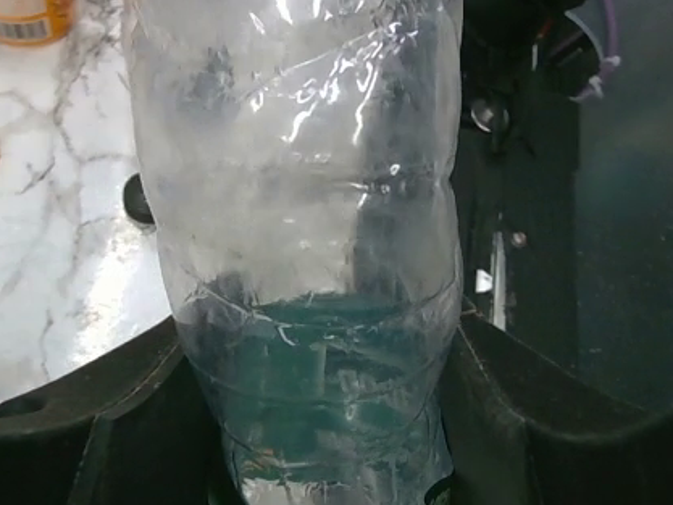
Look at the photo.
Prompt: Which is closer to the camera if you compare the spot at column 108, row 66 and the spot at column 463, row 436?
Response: The spot at column 463, row 436

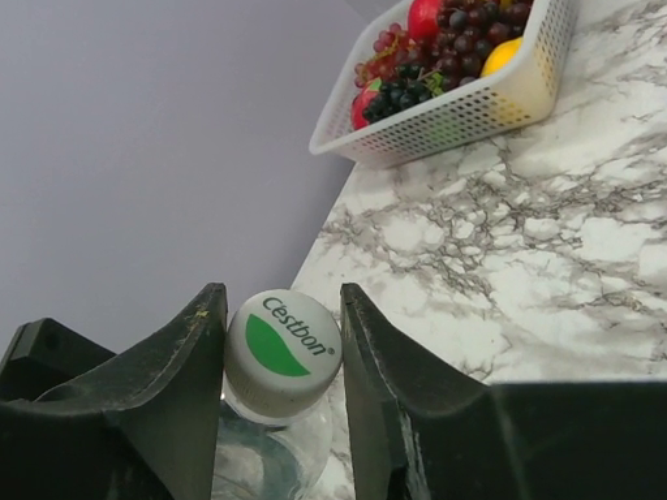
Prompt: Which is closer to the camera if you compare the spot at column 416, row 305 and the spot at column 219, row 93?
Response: The spot at column 416, row 305

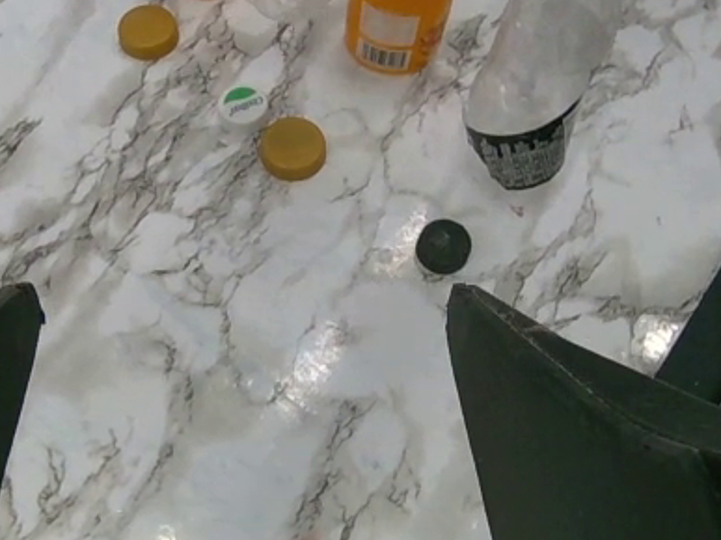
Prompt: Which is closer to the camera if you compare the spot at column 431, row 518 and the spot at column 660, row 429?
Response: The spot at column 660, row 429

